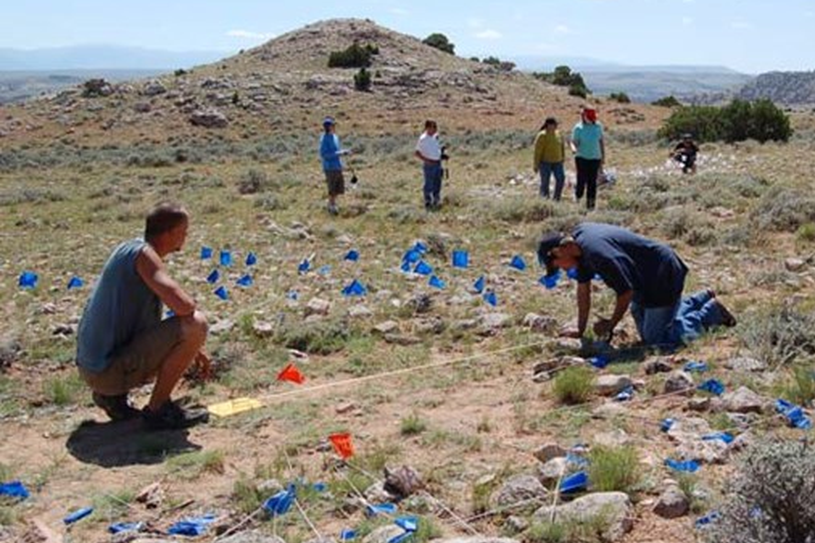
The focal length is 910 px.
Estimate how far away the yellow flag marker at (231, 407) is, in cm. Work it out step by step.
Edge pixels: (209, 412), (260, 401)
Physical span parallel to the image plane ≈ 35.4 cm
Span in the image = √((260 - 209)² + (412 - 401)²) = 52 px
Depth = focal length · physical span / span in the image = 910 · 35.4 / 52 = 619.5 cm
